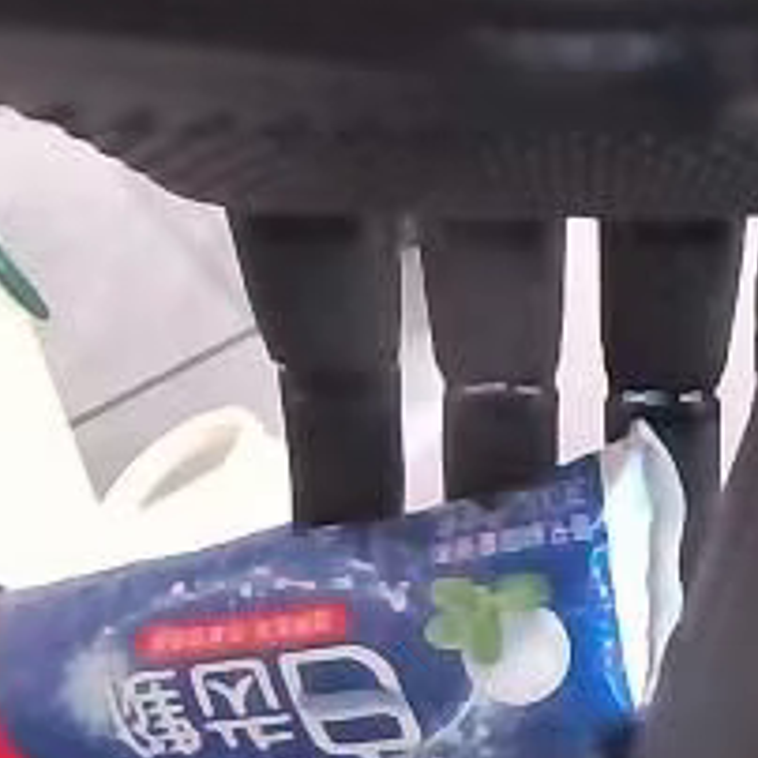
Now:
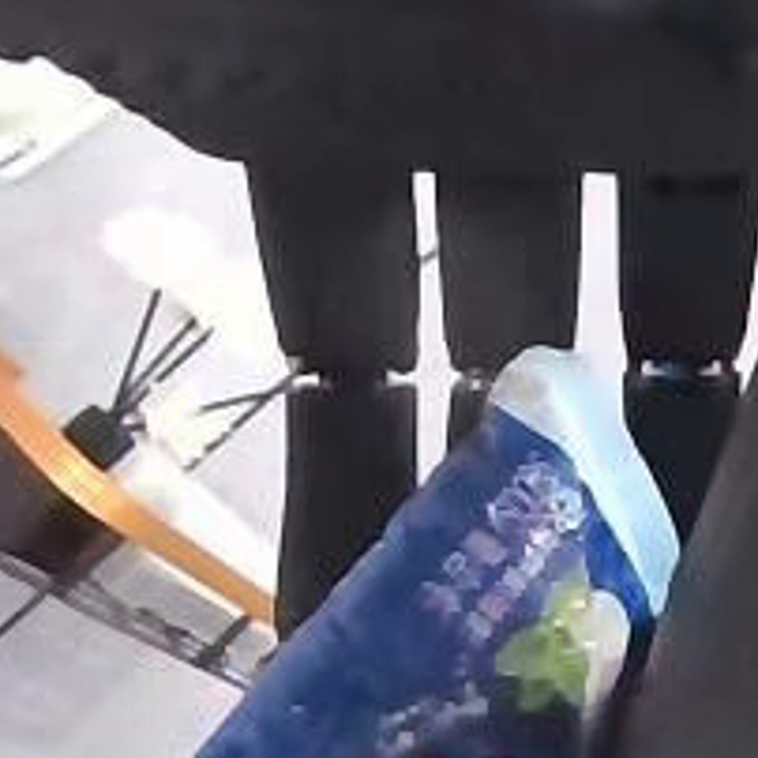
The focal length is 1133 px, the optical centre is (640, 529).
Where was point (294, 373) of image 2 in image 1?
moved
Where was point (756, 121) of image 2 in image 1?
on the gripper
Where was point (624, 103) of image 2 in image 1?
on the gripper
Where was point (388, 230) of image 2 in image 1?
on the gripper
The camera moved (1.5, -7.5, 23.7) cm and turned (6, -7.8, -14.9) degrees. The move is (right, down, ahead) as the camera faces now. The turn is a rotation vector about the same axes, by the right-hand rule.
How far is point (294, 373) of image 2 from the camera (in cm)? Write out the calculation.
In image 1: it moved, so can't triangulate
Depth by eye: about 5.2 cm
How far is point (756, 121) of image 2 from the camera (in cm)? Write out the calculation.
In image 1: it moves with the camera, so can't triangulate
Depth by eye: about 6.0 cm
